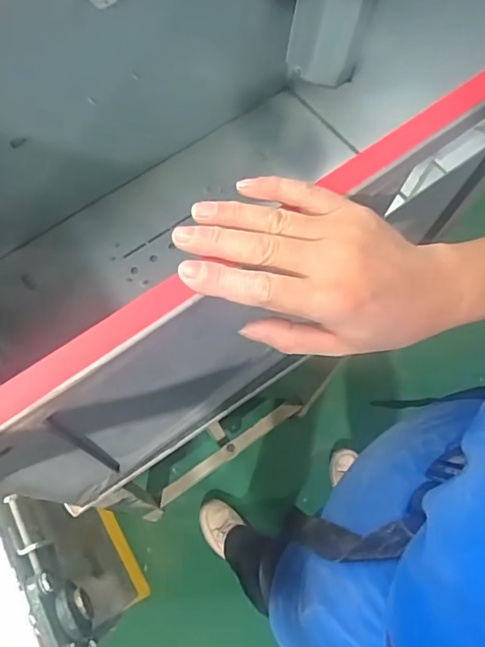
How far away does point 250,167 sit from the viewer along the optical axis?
69.6 cm

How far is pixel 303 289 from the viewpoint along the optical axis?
25.4cm

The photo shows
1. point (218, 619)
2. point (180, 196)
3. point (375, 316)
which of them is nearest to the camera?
point (375, 316)

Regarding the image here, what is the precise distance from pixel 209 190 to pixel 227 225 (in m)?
0.405

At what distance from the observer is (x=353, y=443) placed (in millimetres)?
1259

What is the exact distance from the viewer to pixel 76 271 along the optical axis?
0.599 metres

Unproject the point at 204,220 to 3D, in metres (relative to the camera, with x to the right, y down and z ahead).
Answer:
(-0.022, -0.053, 0.270)

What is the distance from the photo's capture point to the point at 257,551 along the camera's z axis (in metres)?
1.122

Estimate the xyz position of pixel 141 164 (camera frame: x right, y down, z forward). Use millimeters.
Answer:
(-129, -196, 634)

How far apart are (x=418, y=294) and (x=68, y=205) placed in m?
0.461

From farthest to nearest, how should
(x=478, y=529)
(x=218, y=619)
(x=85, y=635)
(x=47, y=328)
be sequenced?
(x=218, y=619) → (x=47, y=328) → (x=85, y=635) → (x=478, y=529)

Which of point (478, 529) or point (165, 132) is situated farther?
point (165, 132)

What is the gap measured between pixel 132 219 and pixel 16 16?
255 mm

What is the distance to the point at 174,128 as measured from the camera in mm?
628

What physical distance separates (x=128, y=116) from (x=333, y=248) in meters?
0.397

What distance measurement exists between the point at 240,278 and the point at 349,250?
0.056 meters

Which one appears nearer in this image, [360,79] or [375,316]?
[375,316]

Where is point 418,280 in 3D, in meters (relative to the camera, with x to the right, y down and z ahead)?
(0.089, -0.021, 0.275)

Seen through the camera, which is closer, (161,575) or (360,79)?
(360,79)

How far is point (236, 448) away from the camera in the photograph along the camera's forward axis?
113.6cm

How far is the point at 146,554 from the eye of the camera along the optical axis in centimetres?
115.4

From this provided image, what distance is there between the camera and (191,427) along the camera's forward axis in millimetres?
543

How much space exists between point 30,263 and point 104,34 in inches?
10.42
